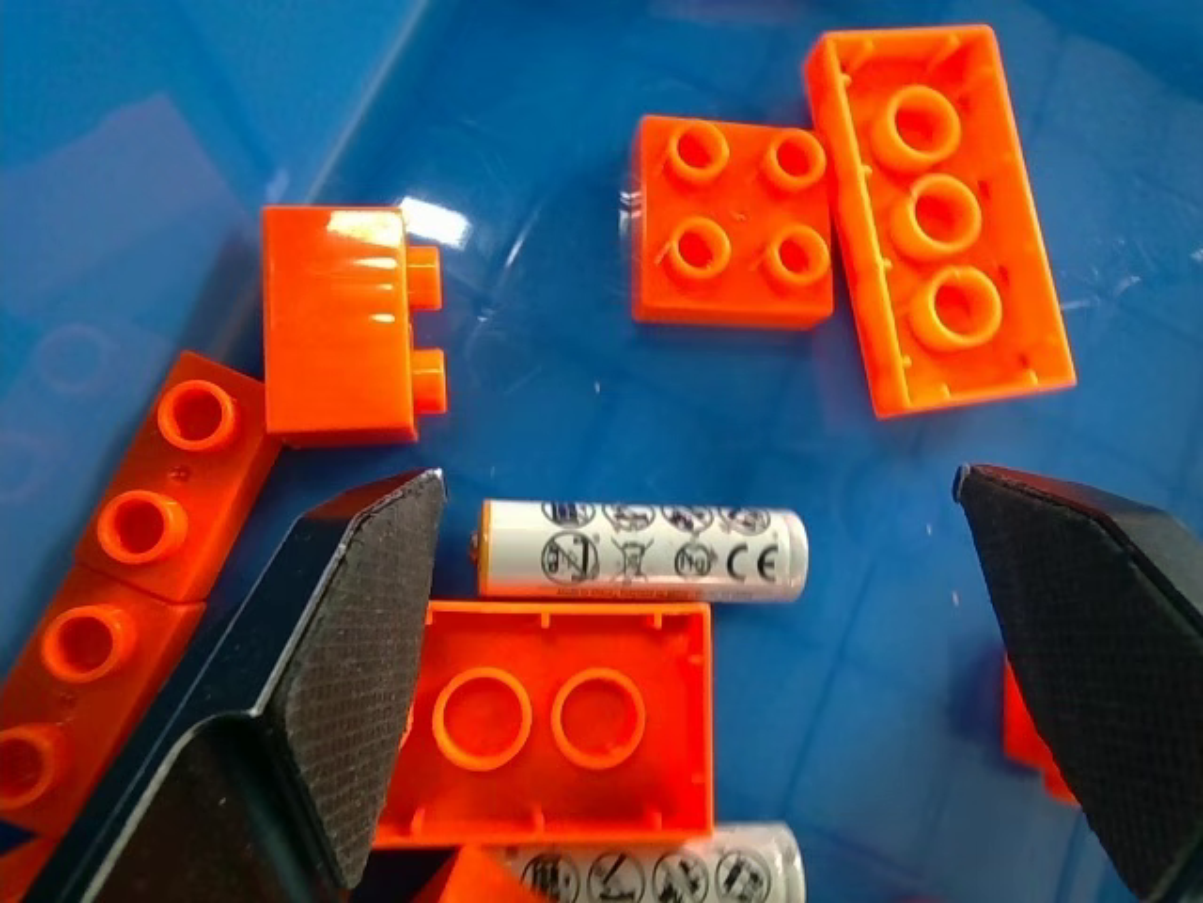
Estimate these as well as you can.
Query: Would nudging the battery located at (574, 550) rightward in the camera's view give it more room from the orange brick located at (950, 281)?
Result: no
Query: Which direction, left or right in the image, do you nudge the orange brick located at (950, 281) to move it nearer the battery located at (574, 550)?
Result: left
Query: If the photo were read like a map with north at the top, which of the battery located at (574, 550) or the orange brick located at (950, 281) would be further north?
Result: the orange brick
